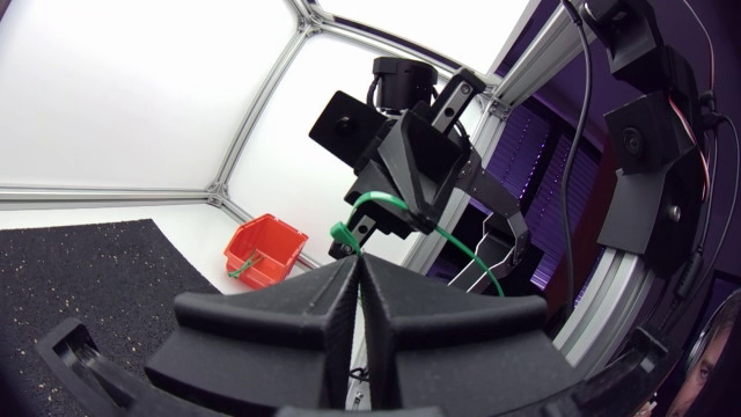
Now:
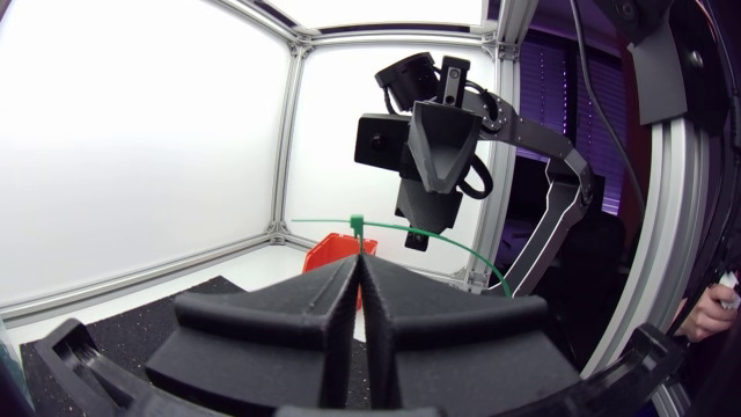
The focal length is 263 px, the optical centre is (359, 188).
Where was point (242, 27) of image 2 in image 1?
out of view
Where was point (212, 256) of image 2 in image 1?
[148, 197]
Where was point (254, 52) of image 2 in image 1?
[264, 13]
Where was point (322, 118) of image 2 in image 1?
[299, 101]
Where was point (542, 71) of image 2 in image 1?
[522, 135]
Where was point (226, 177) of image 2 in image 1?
[188, 124]
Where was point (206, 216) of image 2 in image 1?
[156, 154]
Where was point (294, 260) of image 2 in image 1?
[225, 226]
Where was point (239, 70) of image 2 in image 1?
[242, 24]
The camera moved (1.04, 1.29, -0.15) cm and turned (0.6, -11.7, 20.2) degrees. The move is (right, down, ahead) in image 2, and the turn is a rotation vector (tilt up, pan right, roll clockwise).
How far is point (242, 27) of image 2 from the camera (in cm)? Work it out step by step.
Same point in image 1: out of view, so can't triangulate
Depth: about 64.3 cm
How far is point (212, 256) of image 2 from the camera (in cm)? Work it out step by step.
Same point in image 1: (148, 197)
Lens distortion: too large to triangulate
Depth: about 66.6 cm
